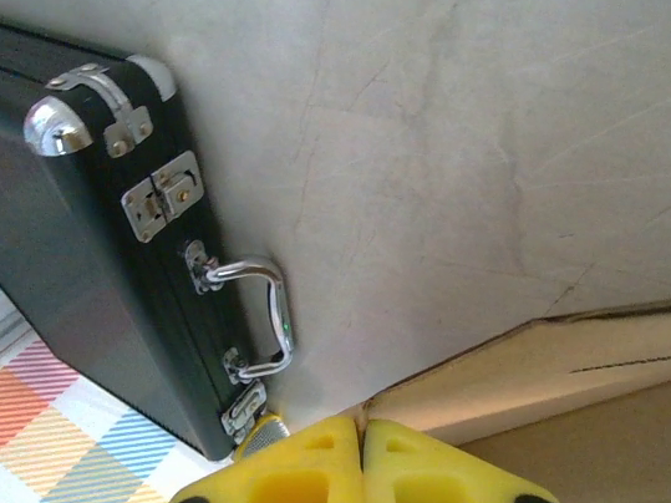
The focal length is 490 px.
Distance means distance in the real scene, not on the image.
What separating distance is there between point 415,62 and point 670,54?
2.66 inches

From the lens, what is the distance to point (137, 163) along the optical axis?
0.203 meters

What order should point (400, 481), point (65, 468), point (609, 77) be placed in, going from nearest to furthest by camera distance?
point (400, 481), point (609, 77), point (65, 468)

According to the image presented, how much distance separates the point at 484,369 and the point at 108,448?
664 millimetres

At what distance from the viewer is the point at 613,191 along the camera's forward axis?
14.1 cm

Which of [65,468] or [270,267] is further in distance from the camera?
[65,468]

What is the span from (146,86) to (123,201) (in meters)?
0.047

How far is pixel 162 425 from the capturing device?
381mm

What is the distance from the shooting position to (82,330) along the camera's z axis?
321 mm

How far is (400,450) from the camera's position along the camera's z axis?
0.255 feet

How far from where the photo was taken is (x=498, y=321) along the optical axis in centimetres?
20.2

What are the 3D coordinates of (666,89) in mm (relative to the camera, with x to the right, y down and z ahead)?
(82, -40, 118)

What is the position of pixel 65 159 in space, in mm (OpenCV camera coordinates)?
(-98, -33, 181)

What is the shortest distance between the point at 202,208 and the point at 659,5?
20.1cm

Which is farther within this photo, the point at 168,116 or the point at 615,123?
the point at 168,116

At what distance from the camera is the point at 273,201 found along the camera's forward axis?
0.234 m

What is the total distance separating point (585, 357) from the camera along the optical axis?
180mm

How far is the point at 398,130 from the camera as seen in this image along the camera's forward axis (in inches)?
6.69

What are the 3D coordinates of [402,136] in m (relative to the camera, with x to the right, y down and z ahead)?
(0.024, -0.040, 0.170)

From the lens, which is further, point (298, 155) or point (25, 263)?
point (25, 263)

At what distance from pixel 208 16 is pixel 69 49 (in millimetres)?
70

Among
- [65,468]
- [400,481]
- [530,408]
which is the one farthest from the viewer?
[65,468]

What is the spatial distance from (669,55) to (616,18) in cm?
1.5
